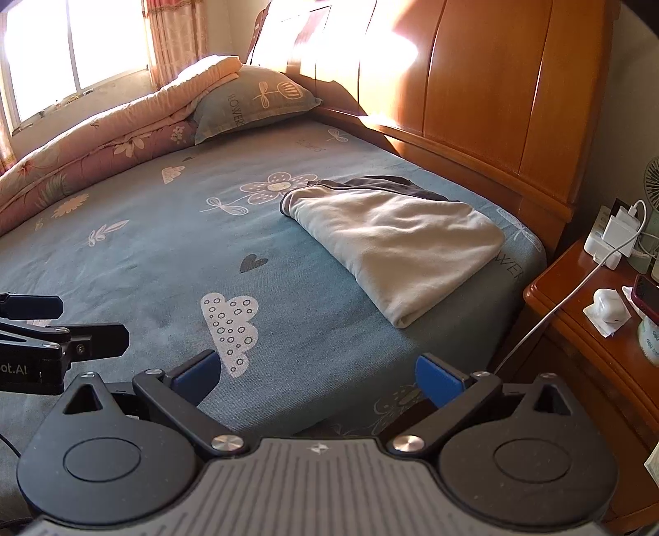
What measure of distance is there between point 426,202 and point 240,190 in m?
0.382

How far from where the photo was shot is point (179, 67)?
5.899 feet

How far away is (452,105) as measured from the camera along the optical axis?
507mm

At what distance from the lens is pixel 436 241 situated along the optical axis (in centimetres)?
38.5

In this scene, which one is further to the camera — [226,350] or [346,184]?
[346,184]

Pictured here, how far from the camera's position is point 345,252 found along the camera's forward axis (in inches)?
14.76

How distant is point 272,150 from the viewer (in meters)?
0.785

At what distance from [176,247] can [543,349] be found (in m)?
0.593

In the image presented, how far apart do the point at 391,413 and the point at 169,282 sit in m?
0.351

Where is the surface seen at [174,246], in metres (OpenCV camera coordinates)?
(-0.245, -0.062, 0.477)

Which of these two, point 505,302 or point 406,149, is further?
point 406,149

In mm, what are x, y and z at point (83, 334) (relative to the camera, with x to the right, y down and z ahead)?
(-114, 25, 114)

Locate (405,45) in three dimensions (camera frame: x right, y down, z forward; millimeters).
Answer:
(205, -559, 541)

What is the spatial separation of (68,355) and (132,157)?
3.425 ft

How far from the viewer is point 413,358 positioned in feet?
1.022

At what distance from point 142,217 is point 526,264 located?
28.75 inches

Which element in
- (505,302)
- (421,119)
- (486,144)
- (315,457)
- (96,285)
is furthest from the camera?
(421,119)

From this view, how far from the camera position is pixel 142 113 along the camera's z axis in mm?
815

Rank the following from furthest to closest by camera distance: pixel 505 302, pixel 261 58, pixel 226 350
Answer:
pixel 261 58 → pixel 505 302 → pixel 226 350

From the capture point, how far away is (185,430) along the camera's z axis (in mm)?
61

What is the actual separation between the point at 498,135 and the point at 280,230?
1.421 feet

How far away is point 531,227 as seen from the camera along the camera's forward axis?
1.476ft

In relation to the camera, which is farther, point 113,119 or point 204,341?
point 113,119
